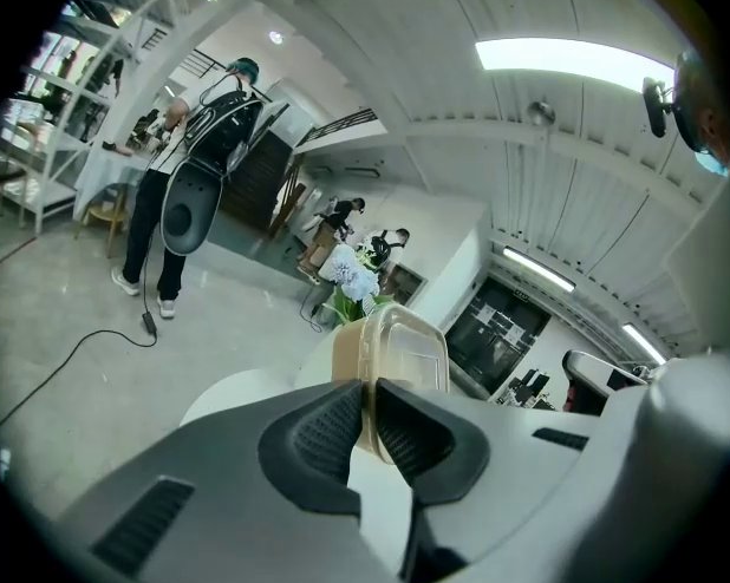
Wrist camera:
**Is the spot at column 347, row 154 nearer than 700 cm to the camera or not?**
yes

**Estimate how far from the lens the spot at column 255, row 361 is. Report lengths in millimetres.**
Roughly 1192 mm.

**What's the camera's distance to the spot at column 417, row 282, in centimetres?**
253.3 cm or so.

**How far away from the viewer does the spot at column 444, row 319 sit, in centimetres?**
Its depth is about 373.5 cm.

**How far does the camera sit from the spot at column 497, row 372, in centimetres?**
Roughly 373.9 cm.

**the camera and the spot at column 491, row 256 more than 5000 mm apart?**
no

